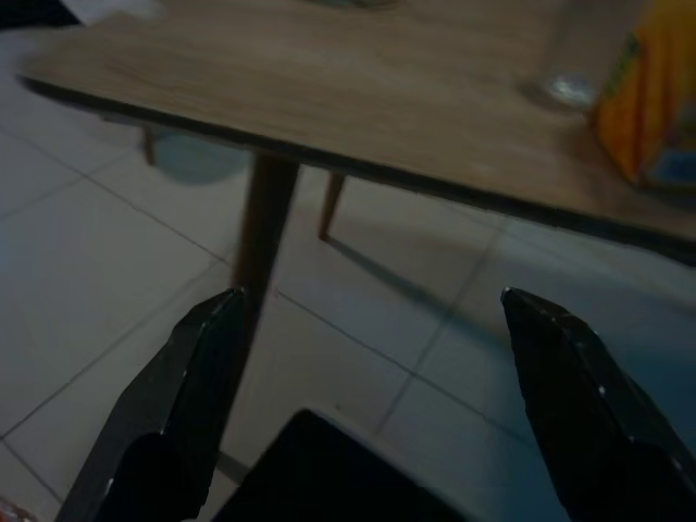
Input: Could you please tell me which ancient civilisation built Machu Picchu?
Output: Machu Picchu was built by the Inca in the fifteenth century.
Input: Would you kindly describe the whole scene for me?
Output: This is a dim, slightly blurry view of a wooden-topped table standing on a pale tiled floor. A bright orange and yellow item and a clear object sit on the table towards the right. Two dark gripper fingers reach in from the bottom of the picture.
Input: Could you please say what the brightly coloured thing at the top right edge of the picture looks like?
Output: It looks like an orange and yellow package with a blue area near its bottom.
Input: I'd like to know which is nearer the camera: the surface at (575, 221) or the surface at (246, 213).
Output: surface at (575, 221)
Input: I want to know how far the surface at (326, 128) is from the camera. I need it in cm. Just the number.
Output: 25.2
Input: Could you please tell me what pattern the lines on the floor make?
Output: The dark lines form a grid of large, pale tiles.
